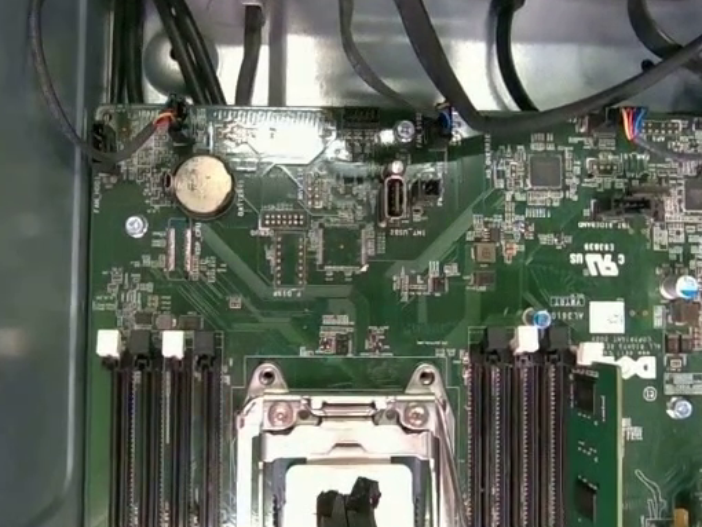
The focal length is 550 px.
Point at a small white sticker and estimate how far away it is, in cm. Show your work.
Location: (606, 314)
Edges: (589, 317), (624, 317)
Apparent size = 624 - 589 = 35 px
Actual size ~ 1.3 cm
Distance = focal length * actual size / apparent size = 550 * 1.3 / 35 = 20.4 cm
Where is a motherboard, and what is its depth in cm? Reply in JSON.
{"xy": [529, 303], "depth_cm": 19.7}
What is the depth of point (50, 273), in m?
0.170
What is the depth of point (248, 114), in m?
0.196
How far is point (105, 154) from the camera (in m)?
0.177
